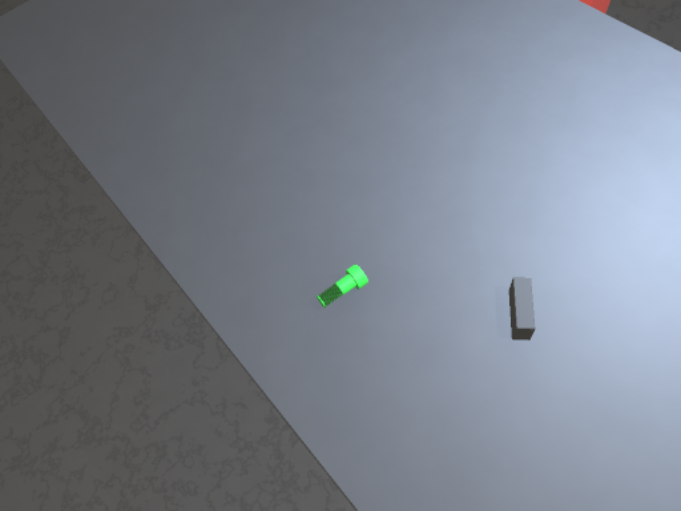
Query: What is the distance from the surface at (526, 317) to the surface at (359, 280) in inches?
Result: 8.2
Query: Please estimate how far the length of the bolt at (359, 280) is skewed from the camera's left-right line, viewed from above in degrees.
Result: 35
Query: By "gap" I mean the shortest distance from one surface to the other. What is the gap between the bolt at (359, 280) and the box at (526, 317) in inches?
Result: 7.2
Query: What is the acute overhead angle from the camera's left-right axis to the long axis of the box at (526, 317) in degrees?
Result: 85
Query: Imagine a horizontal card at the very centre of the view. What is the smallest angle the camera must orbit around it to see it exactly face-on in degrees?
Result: 30
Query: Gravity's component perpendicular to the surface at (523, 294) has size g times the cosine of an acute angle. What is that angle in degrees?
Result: 0
